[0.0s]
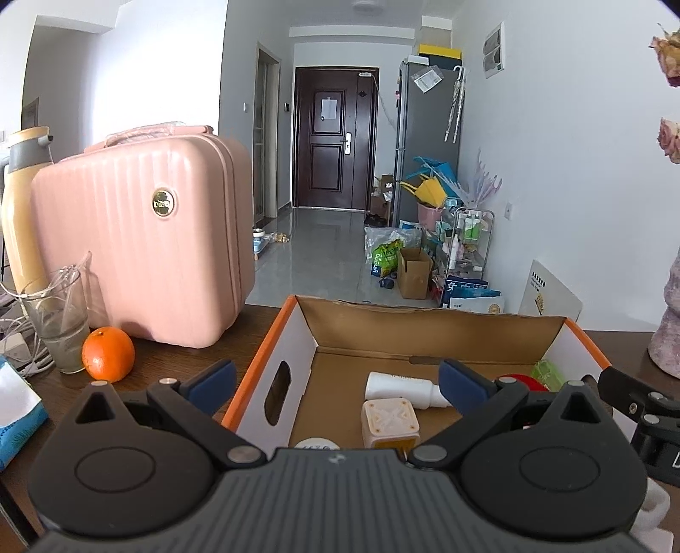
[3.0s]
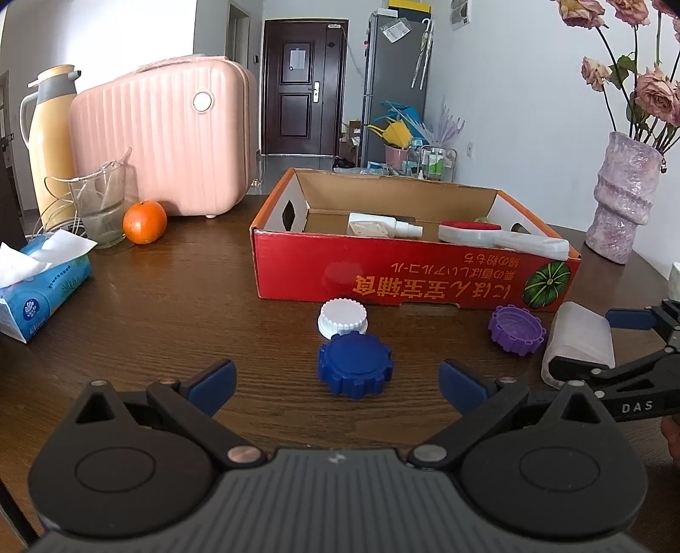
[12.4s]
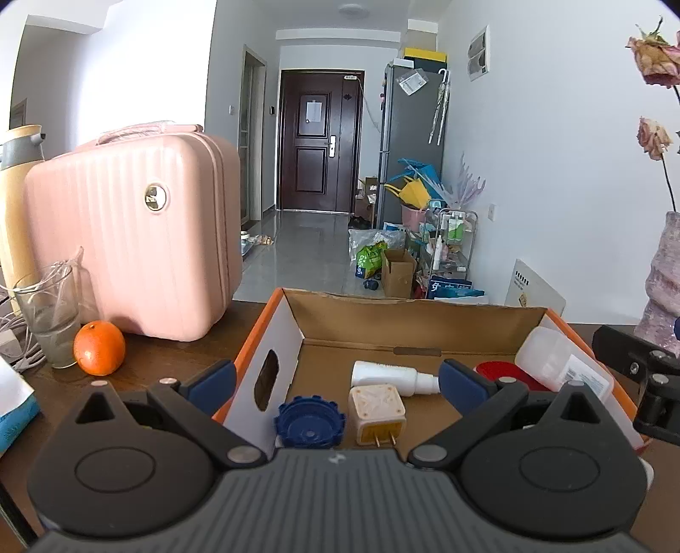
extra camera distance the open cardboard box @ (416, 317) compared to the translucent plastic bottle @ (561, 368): 149 millimetres
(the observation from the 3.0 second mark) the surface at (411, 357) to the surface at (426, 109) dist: 2865 millimetres
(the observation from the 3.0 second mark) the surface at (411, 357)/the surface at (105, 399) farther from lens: the surface at (411, 357)
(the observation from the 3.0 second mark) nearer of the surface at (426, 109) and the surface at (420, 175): the surface at (420, 175)
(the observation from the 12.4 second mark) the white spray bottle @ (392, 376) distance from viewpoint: 281 millimetres
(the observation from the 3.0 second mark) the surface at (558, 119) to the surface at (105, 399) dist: 1287 millimetres
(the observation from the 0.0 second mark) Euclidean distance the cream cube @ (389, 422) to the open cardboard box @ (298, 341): 124 millimetres
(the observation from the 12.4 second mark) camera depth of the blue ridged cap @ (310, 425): 223 millimetres
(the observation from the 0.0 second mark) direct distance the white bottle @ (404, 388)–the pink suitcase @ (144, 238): 285 millimetres
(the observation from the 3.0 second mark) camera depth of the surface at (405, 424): 188 millimetres
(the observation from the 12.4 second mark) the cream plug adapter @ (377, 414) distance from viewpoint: 230 millimetres
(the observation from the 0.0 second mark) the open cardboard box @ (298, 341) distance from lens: 308 millimetres
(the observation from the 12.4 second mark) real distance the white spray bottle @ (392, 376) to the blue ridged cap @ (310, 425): 94 millimetres
